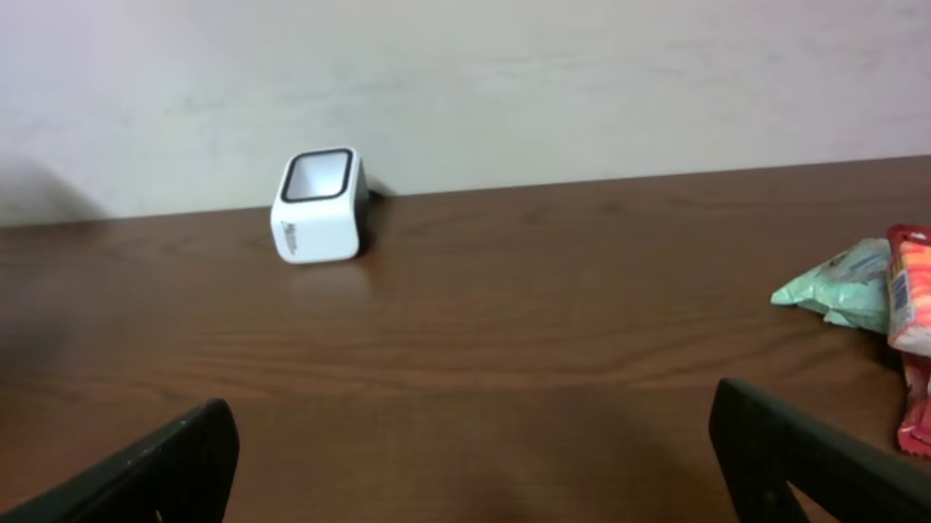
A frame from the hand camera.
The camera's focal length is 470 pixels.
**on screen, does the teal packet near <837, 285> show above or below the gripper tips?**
above

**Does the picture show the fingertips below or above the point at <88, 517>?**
above

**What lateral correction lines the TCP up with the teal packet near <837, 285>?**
right: 10.5 inches

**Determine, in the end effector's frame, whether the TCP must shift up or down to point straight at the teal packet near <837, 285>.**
down

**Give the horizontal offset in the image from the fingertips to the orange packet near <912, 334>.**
right: 9.9 inches

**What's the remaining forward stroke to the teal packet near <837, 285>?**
8.9 inches

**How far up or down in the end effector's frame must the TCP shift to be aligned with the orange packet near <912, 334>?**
down: 3.0 inches

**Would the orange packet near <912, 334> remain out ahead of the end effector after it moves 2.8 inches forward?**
yep

